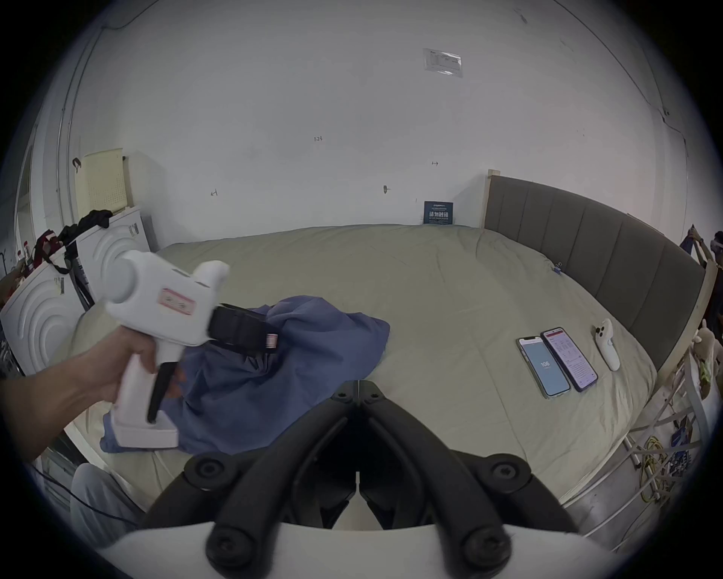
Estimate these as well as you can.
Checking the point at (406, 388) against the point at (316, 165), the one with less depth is the point at (406, 388).
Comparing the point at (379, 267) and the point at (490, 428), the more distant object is the point at (379, 267).
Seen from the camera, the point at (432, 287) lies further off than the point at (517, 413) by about 28.8 centimeters.
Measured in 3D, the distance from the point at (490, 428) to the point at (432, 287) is 35.8 centimeters.
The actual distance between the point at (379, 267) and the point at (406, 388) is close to 38.4 centimeters.
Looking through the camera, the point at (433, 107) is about 80.5 centimeters away.
